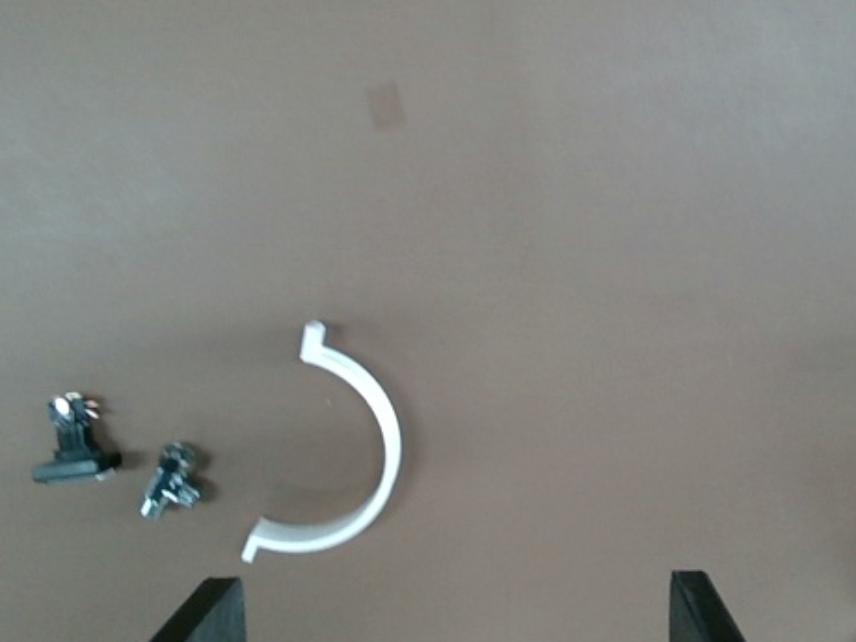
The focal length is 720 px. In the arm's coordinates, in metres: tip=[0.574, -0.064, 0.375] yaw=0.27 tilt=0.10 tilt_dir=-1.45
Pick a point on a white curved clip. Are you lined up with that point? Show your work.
White curved clip: pixel (270, 535)
Spot straight below the gripper: (499, 309)
Offset right in the image: about -0.183 m
Offset up in the image: about -0.174 m
Image right, in the arm's axes = (cos(yaw), sin(yaw)) = (cos(0.27), sin(0.27)) = (0.964, 0.267)
Image up, in the arm's axes = (-sin(yaw), cos(yaw)) = (-0.267, 0.964)
Move = offset right * image right + offset up * image up = -0.183 * (0.964, 0.267) + (-0.174) * (-0.267, 0.964) = (-0.130, -0.217) m
Target = tip + move = (0.574, -0.064) + (-0.130, -0.217) = (0.444, -0.281) m
Length of the move = sqrt((-0.130)^2 + (-0.217)^2) = 0.253 m
Lined up (within 0.02 m)? 0.253 >= 0.02, so no
